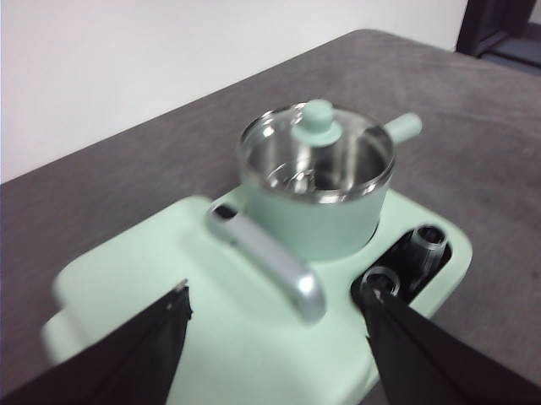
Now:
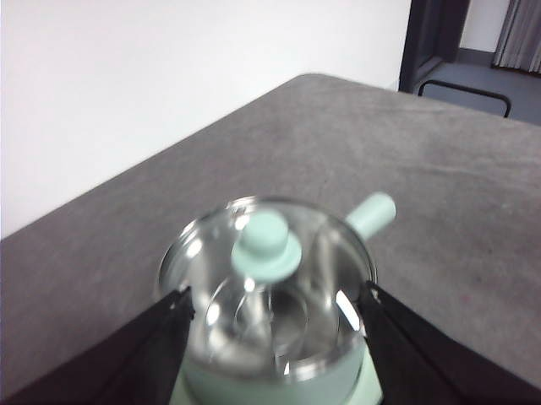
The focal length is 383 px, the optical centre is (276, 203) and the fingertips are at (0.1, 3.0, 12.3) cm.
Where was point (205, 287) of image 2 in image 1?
[271, 159]
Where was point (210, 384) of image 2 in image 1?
[269, 204]
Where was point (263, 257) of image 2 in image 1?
[313, 130]
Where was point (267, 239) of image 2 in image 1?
[318, 115]
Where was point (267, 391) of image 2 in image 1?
[305, 207]
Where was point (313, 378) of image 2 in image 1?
[336, 203]
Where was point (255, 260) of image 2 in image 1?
[307, 132]
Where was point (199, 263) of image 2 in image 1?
[268, 144]
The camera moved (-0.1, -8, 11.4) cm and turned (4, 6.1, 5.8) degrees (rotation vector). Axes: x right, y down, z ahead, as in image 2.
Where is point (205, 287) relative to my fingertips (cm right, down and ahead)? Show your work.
Same point in image 1: (271, 159)
Lens distortion: small
Corrected for the turn = (271, 159) rotated by (-4, -6.1, -5.8) degrees = (227, 188)
Parallax in y = 188 − 287 = -99 px
Pixels from centre = 188 − 203 = -15 px
Depth = (focal length × move down − pixels from centre × move ahead) ÷ parallax = (383 × (-8) − (-15) × 11.4) ÷ (-99) = (-3064 − (-171)) ÷ (-99) = -2893 ÷ (-99) = 29.2 cm
Right of the camera = (x − centre x) × depth ÷ focal length = (205 − 276) × 29.2 ÷ 383 = -5.4 cm
Down from the camera = (y − centre y) × depth ÷ focal length = (287 − 203) × 29.2 ÷ 383 = 6.4 cm
From the fingertips = (right, down, depth) − fingertips = (-5.4, 6.4, 29.2) − (0.1, 3.0, 12.3) = (-5.5, 3.4, 16.9) cm
Is that point where the fingertips would close? no
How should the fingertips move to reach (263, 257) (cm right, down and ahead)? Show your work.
Same point in image 1: (313, 130)
Lens distortion: small
Corrected for the turn = (313, 130) rotated by (-4, -6.1, -5.8) degrees = (266, 156)
Parallax in y = 156 − 257 = -101 px
Pixels from centre = 156 − 203 = -47 px
Depth = (focal length × move down − pixels from centre × move ahead) ÷ parallax = (383 × (-8) − (-47) × 11.4) ÷ (-101) = (-3064 − (-535.8)) ÷ (-101) = -2528.2 ÷ (-101) = 25.0 cm
Right of the camera = (x − centre x) × depth ÷ focal length = (263 − 276) × 25.0 ÷ 383 = -0.8 cm
Down from the camera = (y − centre y) × depth ÷ focal length = (257 − 203) × 25.0 ÷ 383 = 3.5 cm
From the fingertips = (right, down, depth) − fingertips = (-0.8, 3.5, 25.0) − (0.1, 3.0, 12.3) = (-0.9, 0.5, 12.7) cm
Is that point where the fingertips would close? no
